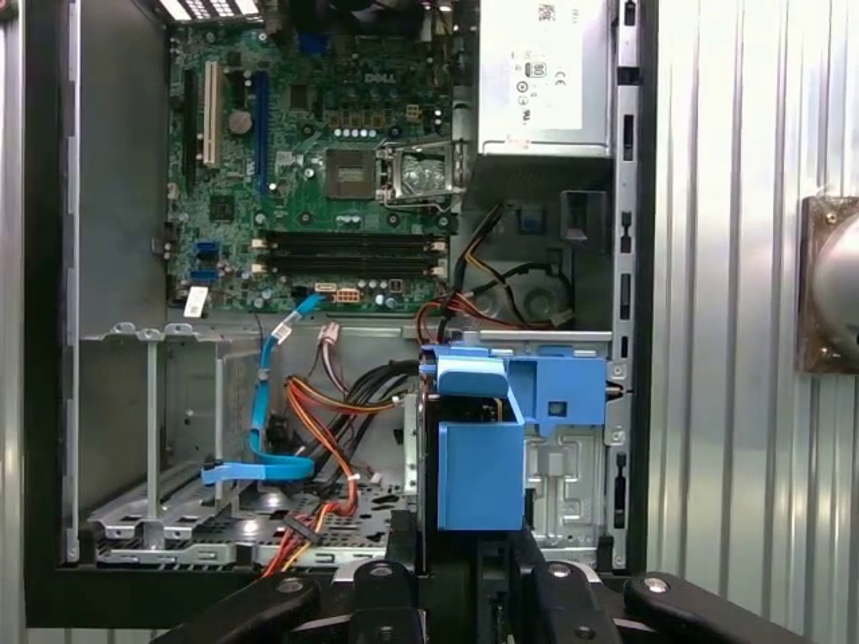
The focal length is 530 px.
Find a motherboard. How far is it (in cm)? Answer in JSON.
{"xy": [282, 215], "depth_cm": 45.4}
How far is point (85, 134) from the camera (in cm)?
34.6
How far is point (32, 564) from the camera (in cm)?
30.0
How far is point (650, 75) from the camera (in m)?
0.301
